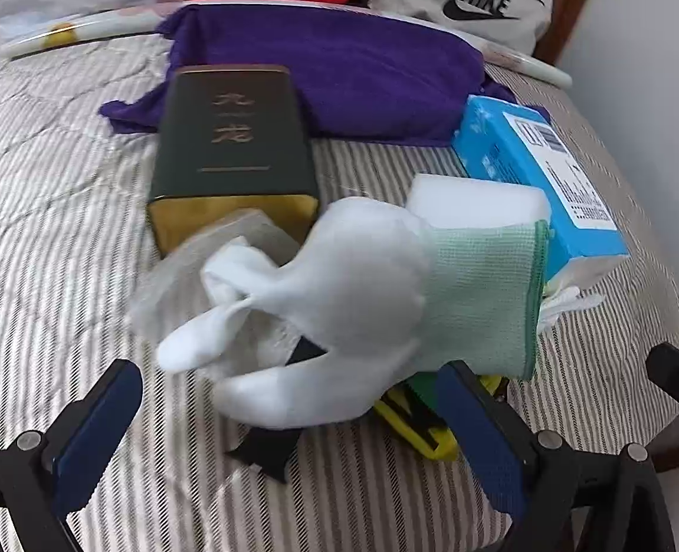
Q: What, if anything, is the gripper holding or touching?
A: Nothing clearly held
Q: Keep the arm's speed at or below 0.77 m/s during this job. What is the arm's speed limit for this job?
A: 0.77 m/s
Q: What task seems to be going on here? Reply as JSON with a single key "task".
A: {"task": "reaching toward a cluster of items on a striped bed, possibly to pick one up"}
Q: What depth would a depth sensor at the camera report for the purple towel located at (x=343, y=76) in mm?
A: approx. 315 mm
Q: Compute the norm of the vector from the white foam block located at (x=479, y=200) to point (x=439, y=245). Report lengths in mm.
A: approx. 41 mm
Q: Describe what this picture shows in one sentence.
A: A gripper with two open jaws is over a striped, quilted surface with a white glove-like item, a dark box with gold characters, a blue box, a white block and a purple cloth.
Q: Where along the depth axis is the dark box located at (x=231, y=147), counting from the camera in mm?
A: approx. 155 mm
